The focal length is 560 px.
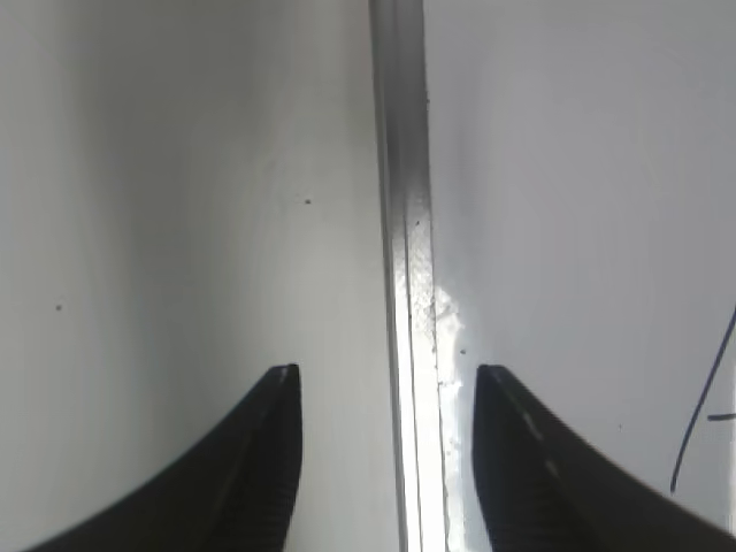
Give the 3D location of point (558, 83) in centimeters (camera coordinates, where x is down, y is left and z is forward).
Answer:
(-6.6, -7.2, 21.5)

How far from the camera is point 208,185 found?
0.216 meters

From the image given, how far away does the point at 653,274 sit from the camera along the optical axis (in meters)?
0.228

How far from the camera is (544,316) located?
0.749ft

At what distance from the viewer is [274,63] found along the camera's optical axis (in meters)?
0.210

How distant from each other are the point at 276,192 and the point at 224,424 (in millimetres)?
136

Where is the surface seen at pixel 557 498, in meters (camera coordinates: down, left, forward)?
(0.030, -0.024, 0.072)

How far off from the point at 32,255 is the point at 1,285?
0.67 inches

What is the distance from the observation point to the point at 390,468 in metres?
0.238

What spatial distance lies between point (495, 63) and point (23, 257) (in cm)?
19.2

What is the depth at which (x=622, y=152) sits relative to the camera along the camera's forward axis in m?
0.220

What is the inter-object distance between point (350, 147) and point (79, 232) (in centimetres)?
10.7

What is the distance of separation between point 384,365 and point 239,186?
91mm

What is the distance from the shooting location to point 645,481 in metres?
0.242

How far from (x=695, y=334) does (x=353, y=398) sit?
14.2 centimetres

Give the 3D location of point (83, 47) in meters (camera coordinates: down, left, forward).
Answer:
(-0.076, 0.103, 0.207)

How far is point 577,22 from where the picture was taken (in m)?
0.212

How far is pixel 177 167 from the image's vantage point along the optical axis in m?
0.214
